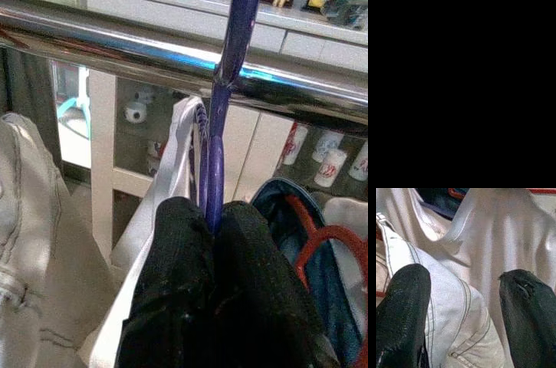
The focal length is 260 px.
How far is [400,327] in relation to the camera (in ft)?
0.211

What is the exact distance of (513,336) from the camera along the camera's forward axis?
3.50 inches

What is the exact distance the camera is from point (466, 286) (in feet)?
0.979

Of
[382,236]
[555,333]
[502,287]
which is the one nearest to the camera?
[555,333]

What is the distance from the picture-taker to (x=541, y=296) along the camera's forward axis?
3.04 inches

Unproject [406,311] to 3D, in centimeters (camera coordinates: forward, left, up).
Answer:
(6.9, 1.6, -0.9)

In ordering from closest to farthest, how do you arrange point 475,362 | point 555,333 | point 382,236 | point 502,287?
point 555,333, point 502,287, point 382,236, point 475,362

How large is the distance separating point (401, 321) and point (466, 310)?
23.4 centimetres

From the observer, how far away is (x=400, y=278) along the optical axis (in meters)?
0.084

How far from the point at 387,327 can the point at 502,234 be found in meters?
0.251

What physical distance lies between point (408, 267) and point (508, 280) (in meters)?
0.036

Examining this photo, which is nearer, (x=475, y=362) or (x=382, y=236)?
(x=382, y=236)

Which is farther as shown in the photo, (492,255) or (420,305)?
(492,255)

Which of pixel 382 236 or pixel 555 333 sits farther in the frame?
pixel 382 236

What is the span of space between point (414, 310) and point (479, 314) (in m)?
0.249

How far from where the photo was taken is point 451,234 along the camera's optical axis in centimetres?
31.0

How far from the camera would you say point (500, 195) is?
10.94 inches

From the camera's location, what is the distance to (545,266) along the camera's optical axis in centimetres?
29.6

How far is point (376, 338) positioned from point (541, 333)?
0.136 feet

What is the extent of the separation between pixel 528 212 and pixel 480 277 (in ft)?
0.338

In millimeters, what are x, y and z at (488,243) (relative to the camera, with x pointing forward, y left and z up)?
(312, -27, 42)

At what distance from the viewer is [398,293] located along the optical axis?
75 millimetres

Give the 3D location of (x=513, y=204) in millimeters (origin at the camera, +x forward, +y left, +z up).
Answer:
(279, -52, 81)
